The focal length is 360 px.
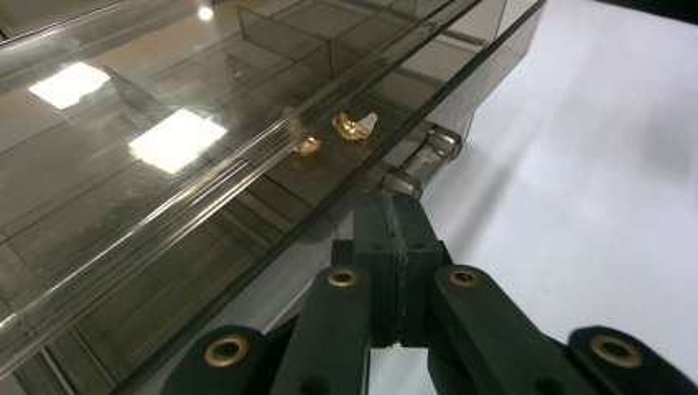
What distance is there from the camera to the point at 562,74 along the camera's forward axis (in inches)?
11.48

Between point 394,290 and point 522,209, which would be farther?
point 522,209

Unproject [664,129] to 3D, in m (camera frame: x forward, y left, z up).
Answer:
(0.249, -0.223, 0.048)

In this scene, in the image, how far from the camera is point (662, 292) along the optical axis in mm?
175

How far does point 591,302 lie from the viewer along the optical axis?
0.566 feet

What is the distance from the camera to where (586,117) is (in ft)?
0.85

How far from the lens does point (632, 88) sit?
0.28 meters

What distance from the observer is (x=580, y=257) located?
0.616 ft

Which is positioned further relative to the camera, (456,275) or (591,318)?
(591,318)

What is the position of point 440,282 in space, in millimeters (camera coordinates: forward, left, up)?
(69, -18, -17)

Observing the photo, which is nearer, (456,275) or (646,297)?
(456,275)

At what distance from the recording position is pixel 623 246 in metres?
0.19

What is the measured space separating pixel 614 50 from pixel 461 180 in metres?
0.22

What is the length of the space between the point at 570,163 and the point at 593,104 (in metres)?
0.07

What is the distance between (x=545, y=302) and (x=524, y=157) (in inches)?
3.96

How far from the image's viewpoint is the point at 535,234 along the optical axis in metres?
0.20
